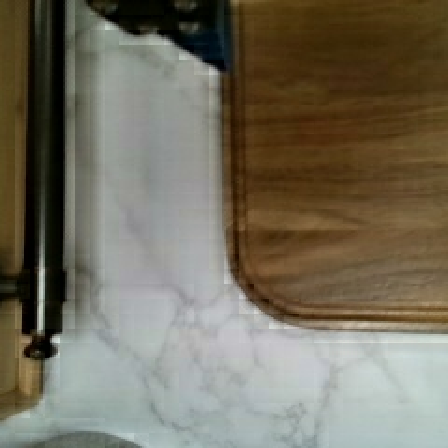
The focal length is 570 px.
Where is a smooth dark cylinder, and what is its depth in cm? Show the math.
Location: (42, 275)
Opposite edges: (27, 171), (64, 171)
Apparent size = 64 − 27 = 37 px
Physical size ≈ 2.0 cm
Depth = focal length × physical size / apparent size = 570 × 2.0 / 37 = 30.8 cm
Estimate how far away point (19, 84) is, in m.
0.382
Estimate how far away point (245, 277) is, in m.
0.376
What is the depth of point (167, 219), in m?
0.402
